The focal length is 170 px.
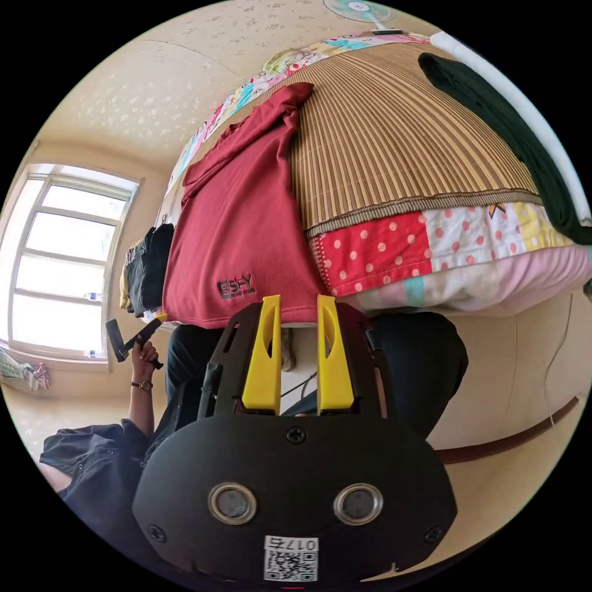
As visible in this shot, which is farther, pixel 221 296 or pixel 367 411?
pixel 221 296

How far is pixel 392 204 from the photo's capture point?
13.9 cm

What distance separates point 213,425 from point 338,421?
0.135 ft

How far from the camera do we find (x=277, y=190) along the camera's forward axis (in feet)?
0.743

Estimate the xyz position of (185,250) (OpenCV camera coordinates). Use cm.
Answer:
(-30.8, -14.1, 40.9)

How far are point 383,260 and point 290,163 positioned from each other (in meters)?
0.232

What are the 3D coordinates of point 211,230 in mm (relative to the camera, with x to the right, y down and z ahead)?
(-189, -154, 336)

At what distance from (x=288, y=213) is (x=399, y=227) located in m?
0.131

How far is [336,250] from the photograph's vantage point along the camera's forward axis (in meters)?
0.177

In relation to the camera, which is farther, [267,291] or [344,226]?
[267,291]

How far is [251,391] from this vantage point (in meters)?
0.062

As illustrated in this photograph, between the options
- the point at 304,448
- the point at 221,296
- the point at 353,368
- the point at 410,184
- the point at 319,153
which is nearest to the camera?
the point at 304,448

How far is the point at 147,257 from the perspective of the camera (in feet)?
1.640

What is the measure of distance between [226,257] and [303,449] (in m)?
0.289

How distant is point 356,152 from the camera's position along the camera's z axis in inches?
6.53

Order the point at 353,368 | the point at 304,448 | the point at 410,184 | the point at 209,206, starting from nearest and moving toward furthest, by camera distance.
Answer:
the point at 304,448
the point at 353,368
the point at 410,184
the point at 209,206

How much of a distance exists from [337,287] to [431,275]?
10.1 cm

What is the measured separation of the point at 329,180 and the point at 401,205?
96 mm

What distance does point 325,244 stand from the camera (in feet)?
0.601

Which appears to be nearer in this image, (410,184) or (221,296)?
(410,184)

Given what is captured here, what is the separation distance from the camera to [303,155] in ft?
0.718

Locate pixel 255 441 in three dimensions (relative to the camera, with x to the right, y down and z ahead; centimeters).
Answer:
(-1.3, 4.3, 4.1)

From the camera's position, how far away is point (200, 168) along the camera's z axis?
0.433m
